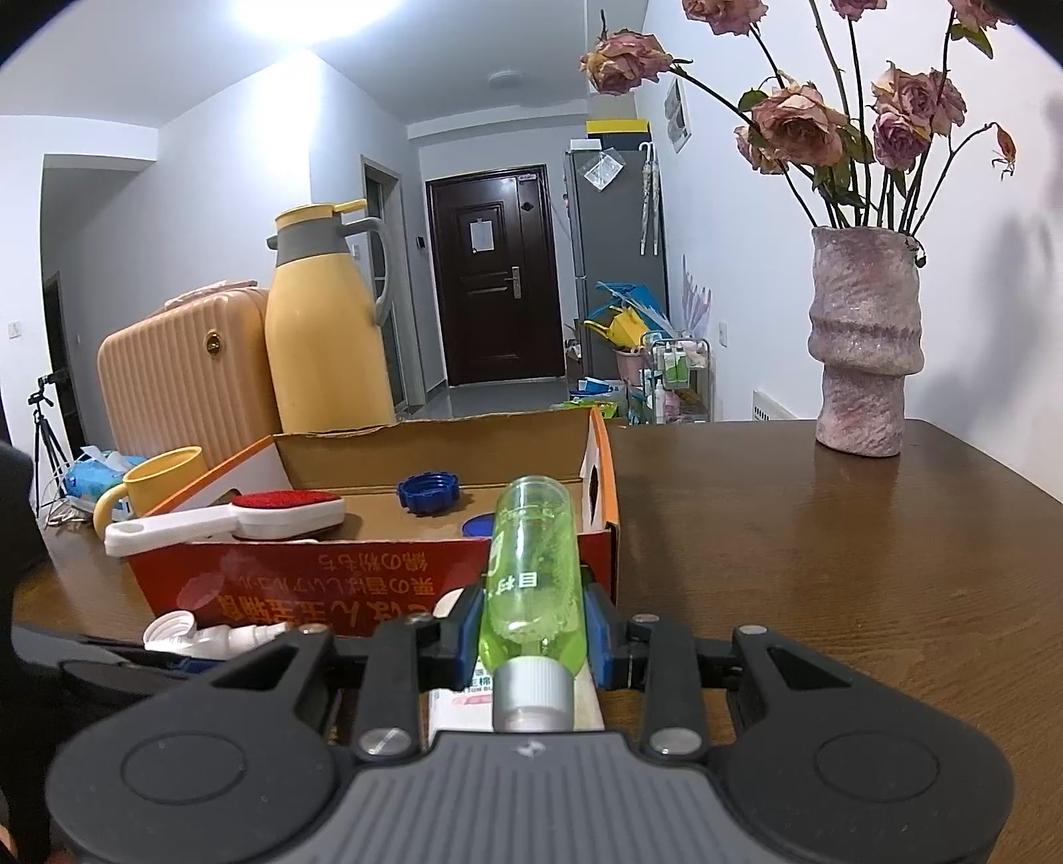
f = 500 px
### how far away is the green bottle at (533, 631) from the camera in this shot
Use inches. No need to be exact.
around 5in

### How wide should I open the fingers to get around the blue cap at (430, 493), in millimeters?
around 52mm

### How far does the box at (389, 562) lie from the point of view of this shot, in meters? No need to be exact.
around 0.23m

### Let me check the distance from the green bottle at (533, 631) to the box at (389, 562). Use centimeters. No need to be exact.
around 13cm

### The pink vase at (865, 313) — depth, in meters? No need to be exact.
around 0.38m

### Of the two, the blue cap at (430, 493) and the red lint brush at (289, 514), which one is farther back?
the blue cap

